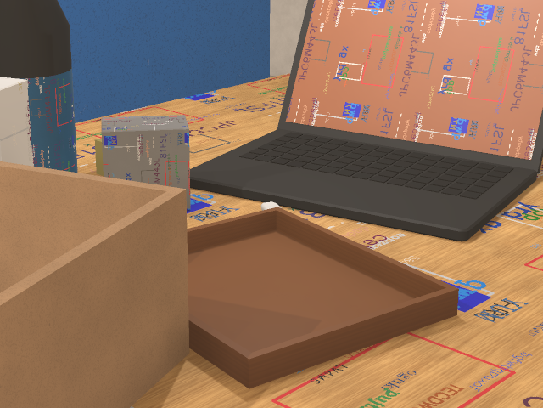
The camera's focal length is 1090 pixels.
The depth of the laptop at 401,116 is 1199 mm.
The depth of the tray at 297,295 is 845 mm.
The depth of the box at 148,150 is 1009 mm.
